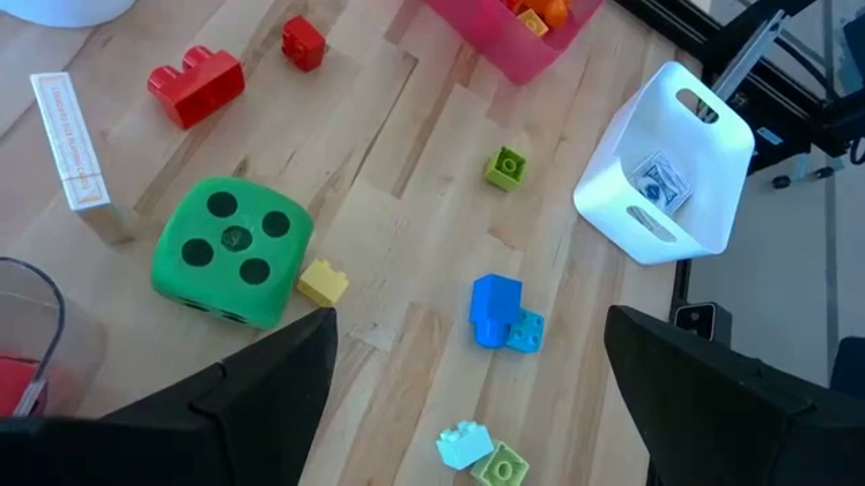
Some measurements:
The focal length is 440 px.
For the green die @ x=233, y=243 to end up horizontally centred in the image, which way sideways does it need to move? right
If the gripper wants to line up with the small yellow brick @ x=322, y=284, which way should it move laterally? left
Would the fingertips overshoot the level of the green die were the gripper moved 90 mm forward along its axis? no
